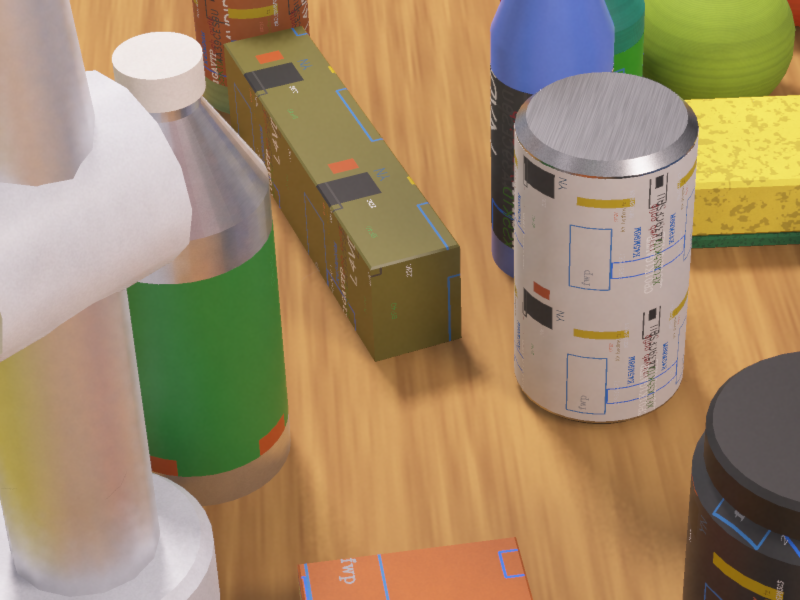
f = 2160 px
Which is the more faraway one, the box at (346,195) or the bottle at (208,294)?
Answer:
box
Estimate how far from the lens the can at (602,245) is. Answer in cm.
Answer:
76.9
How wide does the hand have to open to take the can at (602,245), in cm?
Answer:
6.5
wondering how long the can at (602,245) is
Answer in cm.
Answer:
13.3
